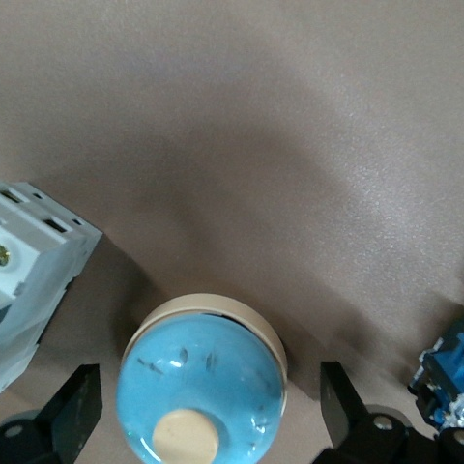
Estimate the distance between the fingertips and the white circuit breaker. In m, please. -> 0.097 metres
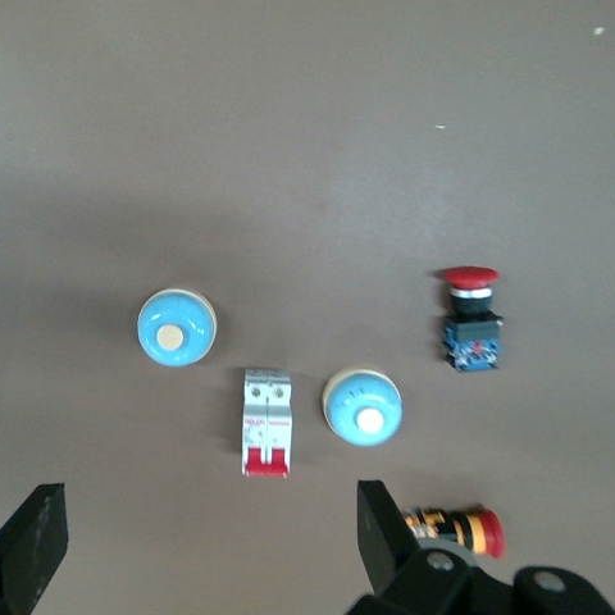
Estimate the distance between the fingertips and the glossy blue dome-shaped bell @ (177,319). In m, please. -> 0.221 metres
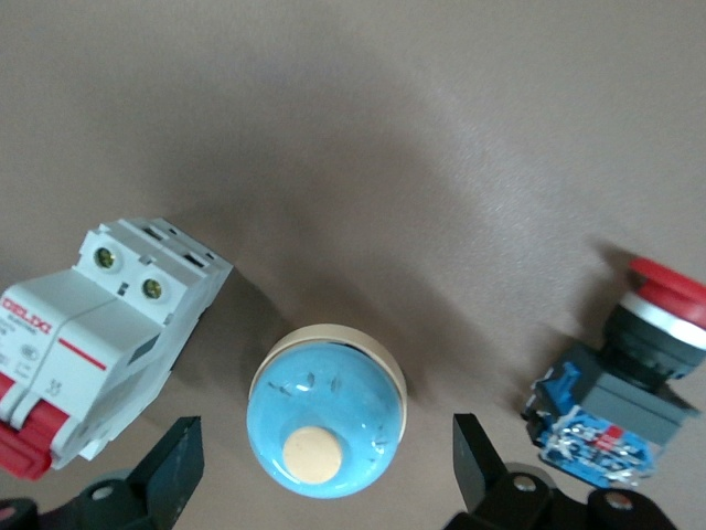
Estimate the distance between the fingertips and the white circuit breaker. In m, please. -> 0.088 metres
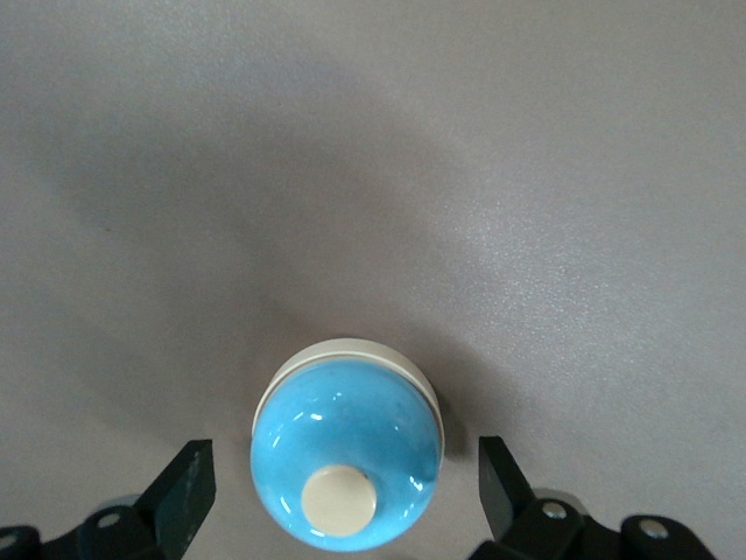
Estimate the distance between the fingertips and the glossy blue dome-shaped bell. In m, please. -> 0.046 metres
